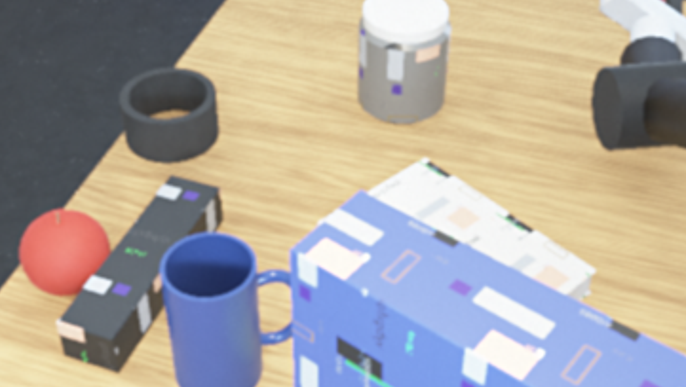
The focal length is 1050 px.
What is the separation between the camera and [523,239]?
88.3 cm

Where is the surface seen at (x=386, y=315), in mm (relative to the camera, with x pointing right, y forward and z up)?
(20, 482, -56)

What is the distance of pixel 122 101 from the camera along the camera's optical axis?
0.989 m

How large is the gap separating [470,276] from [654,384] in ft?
0.311

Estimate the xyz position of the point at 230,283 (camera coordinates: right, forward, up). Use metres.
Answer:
(-0.084, 0.790, -0.068)

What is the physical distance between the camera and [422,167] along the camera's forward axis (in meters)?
0.953

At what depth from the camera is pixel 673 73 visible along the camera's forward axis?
0.918 m

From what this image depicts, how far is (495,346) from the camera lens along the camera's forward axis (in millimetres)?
459

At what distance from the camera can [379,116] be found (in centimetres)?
103.9

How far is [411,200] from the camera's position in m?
0.920

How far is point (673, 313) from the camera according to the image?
2.814ft

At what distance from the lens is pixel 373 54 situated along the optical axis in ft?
3.271

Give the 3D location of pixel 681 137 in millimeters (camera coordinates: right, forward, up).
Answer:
(278, 861, 46)
